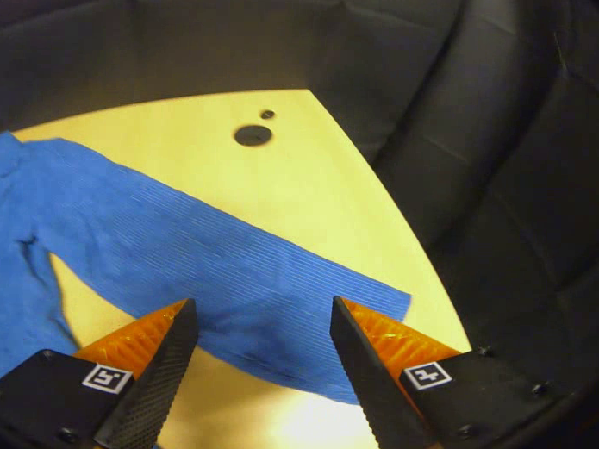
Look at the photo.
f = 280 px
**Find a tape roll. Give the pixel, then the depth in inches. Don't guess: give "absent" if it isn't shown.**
absent

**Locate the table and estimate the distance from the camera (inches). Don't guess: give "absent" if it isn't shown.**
column 189, row 134, 13.4 inches

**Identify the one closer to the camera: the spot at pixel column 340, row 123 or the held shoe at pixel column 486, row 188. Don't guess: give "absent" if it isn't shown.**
absent

